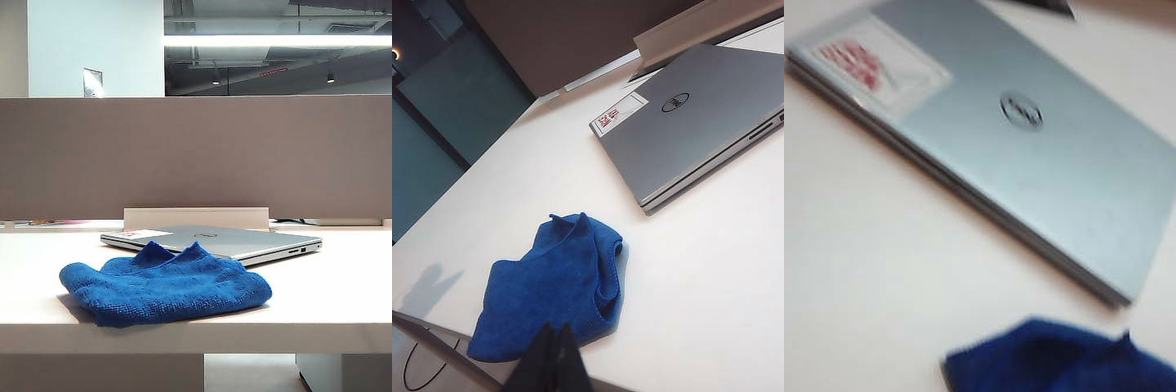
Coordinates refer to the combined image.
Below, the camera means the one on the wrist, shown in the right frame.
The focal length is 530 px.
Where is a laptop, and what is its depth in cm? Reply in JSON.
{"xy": [1003, 130], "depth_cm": 43.8}
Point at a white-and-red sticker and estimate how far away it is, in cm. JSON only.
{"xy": [875, 62], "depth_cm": 41.9}
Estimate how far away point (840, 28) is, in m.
0.42
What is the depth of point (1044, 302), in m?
0.38
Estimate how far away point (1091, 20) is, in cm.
68.2
